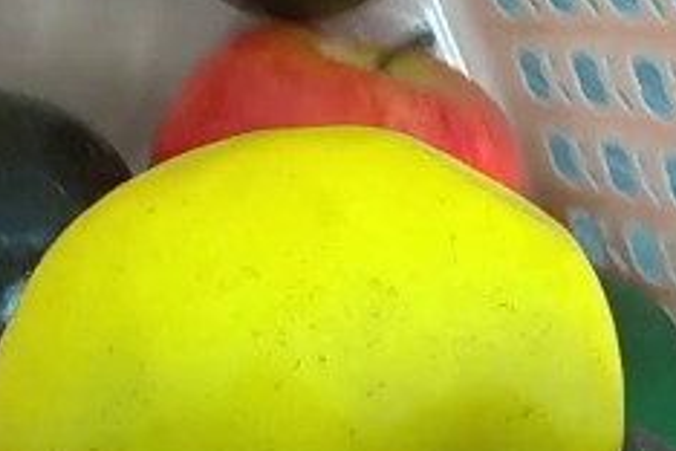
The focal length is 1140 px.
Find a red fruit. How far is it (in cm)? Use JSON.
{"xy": [278, 76], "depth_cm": 21.6}
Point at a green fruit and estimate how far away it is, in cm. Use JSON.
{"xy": [671, 394], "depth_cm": 23.8}
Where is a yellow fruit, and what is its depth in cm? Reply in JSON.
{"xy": [304, 403], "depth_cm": 11.0}
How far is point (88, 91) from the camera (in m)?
0.267
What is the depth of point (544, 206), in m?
0.295
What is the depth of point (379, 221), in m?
0.116
